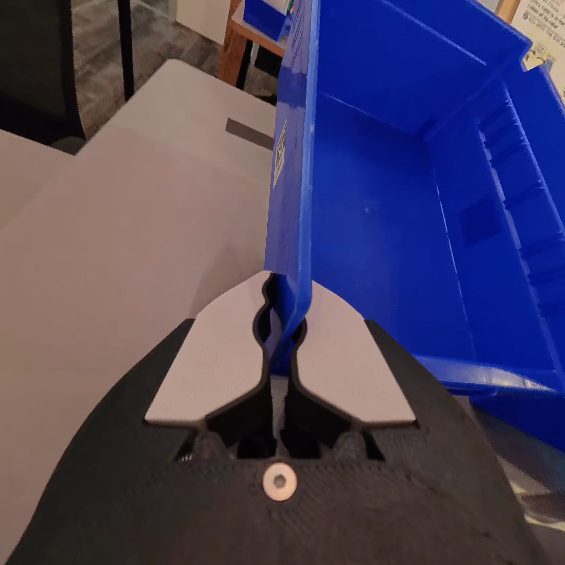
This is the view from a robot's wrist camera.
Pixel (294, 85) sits 15.7 cm from the camera.
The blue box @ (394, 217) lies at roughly 24.8 cm from the camera.
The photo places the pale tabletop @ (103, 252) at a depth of 27.1 cm.
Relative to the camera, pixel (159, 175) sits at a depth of 35.9 cm.
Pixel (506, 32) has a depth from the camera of 23.3 cm.
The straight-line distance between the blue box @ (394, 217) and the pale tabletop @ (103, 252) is 28.2 cm.
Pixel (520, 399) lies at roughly 29.9 cm from the camera.
